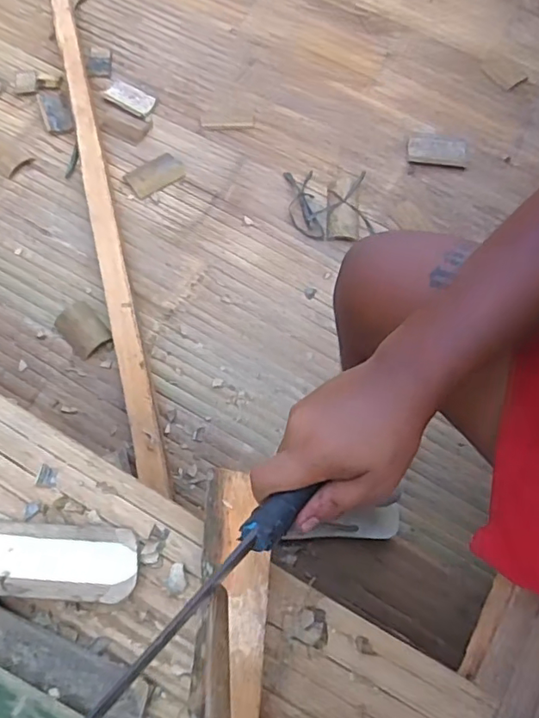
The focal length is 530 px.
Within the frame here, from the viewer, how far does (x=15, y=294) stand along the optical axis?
105.1 centimetres

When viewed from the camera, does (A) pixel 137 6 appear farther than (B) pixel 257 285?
Yes

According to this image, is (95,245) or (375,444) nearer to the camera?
(375,444)

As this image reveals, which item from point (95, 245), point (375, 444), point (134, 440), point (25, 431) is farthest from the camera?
point (95, 245)

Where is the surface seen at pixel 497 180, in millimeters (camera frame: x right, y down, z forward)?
(503, -395, 1181)

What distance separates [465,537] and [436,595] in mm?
107

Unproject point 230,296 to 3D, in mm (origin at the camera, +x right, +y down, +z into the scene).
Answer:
(-78, -125, 1068)

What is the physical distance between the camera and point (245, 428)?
969 millimetres

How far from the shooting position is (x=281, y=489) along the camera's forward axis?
33.4 cm

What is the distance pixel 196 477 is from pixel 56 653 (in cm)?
52.1

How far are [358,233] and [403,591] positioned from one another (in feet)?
2.252

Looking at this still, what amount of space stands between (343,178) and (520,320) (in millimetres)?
895

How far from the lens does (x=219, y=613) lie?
322mm

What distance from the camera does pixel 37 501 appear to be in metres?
0.476

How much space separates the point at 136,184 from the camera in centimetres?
113.3

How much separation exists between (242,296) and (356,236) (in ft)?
0.884

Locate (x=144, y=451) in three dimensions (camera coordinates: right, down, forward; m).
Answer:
(-0.215, 0.159, 0.915)

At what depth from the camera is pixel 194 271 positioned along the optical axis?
108.4 cm

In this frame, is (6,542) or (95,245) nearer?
(6,542)

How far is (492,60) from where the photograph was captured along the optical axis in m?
1.279

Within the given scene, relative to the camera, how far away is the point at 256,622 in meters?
0.408

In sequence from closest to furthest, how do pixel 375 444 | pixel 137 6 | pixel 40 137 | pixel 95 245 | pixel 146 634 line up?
pixel 375 444 < pixel 146 634 < pixel 95 245 < pixel 40 137 < pixel 137 6

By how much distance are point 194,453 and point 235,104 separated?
802 millimetres
